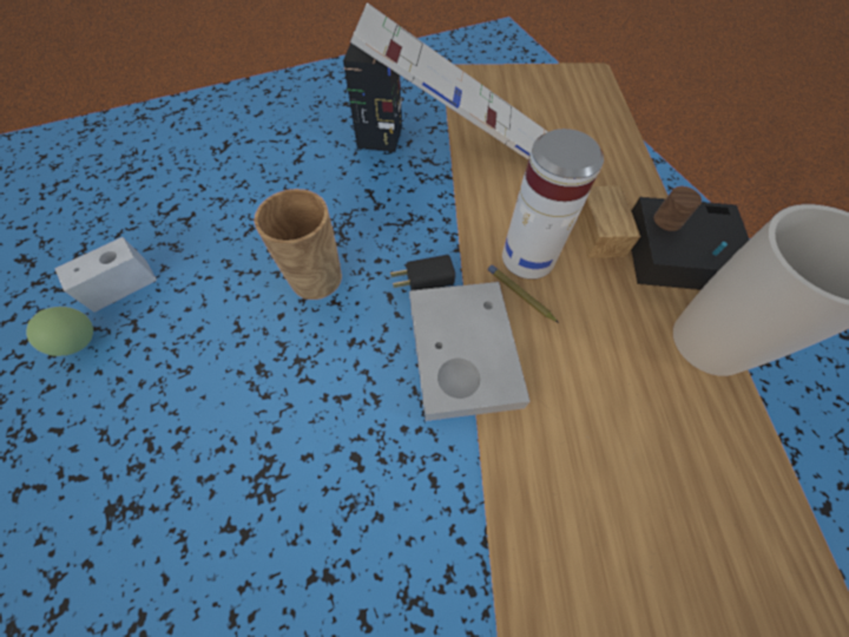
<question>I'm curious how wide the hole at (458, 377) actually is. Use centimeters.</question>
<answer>3.5</answer>
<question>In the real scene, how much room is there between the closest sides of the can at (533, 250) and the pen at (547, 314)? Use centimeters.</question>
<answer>0.8</answer>
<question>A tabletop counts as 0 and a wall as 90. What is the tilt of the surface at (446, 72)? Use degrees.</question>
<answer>30</answer>
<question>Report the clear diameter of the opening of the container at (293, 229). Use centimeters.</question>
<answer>5.3</answer>
